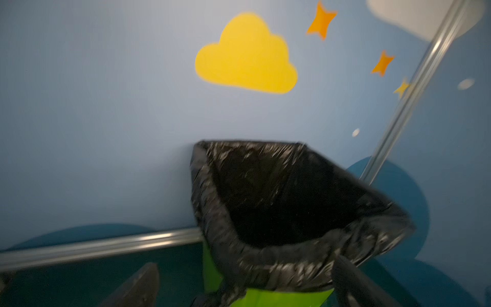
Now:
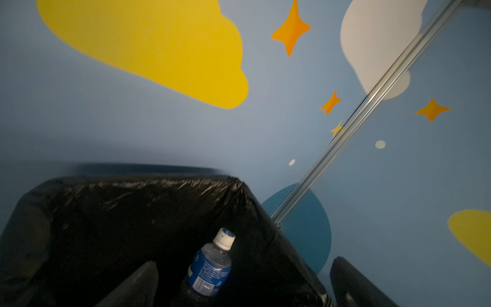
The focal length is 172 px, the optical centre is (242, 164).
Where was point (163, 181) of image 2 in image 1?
[249, 143]
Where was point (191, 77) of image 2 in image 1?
[259, 76]
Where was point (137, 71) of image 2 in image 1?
[233, 81]
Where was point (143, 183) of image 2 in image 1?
[238, 143]
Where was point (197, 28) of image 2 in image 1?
[259, 47]
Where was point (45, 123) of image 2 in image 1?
[198, 118]
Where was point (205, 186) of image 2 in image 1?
[275, 148]
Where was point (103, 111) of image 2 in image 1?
[219, 107]
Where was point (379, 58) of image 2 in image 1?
[428, 3]
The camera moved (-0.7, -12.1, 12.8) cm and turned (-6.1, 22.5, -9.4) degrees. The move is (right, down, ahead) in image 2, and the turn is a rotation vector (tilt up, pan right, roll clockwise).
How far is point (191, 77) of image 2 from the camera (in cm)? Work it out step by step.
Match in image 1: (259, 76)
Lens distortion: small, but non-square pixels can throw off triangulation
Depth ≈ 23.0 cm
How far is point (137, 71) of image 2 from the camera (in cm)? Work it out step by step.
Match in image 1: (233, 81)
Lens distortion: small, but non-square pixels can throw off triangulation
Depth ≈ 19.6 cm
